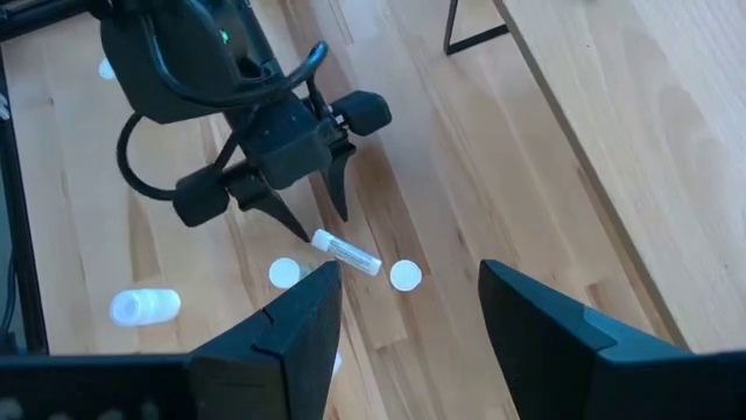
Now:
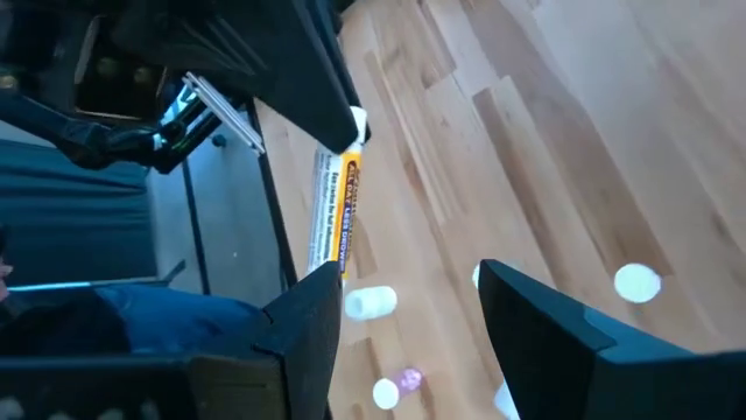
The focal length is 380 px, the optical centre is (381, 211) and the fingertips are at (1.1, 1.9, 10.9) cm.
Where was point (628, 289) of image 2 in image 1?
[399, 281]
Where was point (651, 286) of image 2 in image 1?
[414, 278]
